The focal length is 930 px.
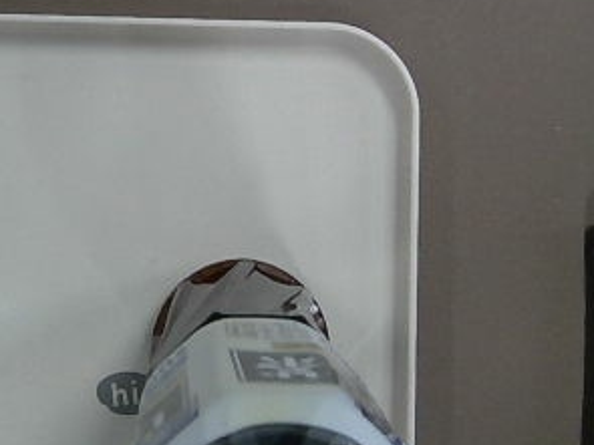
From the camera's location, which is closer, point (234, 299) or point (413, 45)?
point (234, 299)

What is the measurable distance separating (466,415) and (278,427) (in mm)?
190

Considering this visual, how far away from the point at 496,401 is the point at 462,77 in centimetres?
12.3

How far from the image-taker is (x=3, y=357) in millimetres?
349

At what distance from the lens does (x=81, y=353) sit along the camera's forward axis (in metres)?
0.351

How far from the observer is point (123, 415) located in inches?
13.90

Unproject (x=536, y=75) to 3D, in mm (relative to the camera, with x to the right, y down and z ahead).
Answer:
(91, -56, 361)

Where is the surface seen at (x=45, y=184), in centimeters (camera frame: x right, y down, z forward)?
(-9.5, -1.4, 34.7)

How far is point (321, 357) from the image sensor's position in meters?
0.236

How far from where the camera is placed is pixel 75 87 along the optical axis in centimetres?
34.6

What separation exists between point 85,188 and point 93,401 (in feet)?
0.262

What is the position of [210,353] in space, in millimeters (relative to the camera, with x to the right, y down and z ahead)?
(-21, 32, 232)

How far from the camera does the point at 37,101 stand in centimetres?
34.5

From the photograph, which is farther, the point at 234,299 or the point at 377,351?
the point at 377,351

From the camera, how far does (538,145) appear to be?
1.190ft

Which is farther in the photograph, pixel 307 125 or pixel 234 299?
pixel 307 125

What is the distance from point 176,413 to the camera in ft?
0.693

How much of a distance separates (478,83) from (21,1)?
0.178 meters

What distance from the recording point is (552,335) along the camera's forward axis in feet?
1.204

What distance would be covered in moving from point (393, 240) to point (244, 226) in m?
0.056
